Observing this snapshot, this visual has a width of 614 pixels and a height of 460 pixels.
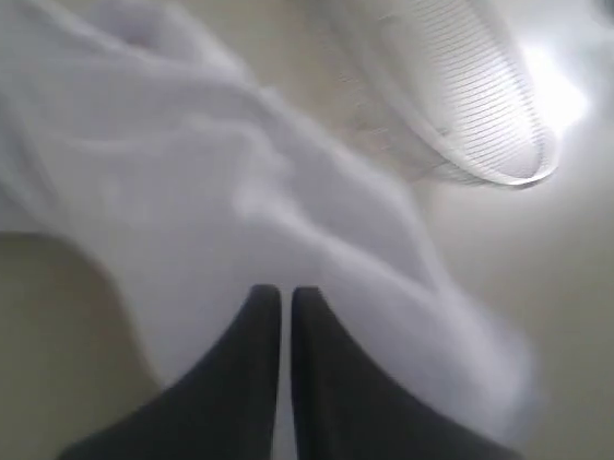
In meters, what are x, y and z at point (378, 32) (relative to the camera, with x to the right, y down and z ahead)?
(0.059, -0.164, 0.443)

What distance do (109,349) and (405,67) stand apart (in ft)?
1.058

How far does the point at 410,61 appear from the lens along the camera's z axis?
1.470 ft

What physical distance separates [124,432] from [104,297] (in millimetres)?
203

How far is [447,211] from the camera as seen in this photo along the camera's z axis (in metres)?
0.399

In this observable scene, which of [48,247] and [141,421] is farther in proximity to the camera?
[48,247]

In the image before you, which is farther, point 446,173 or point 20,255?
point 446,173

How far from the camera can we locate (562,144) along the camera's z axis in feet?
1.729

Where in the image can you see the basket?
(455, 78)

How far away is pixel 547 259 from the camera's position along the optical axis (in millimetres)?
431

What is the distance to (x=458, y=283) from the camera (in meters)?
0.367

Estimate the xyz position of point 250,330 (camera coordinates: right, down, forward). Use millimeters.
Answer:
(-9, 17, 91)

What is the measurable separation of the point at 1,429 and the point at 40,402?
0.016 metres

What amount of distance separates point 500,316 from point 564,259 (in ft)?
0.358

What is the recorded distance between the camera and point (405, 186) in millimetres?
390

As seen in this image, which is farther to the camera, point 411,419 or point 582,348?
point 582,348

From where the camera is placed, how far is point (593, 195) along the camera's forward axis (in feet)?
1.685

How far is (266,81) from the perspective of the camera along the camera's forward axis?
1.211ft
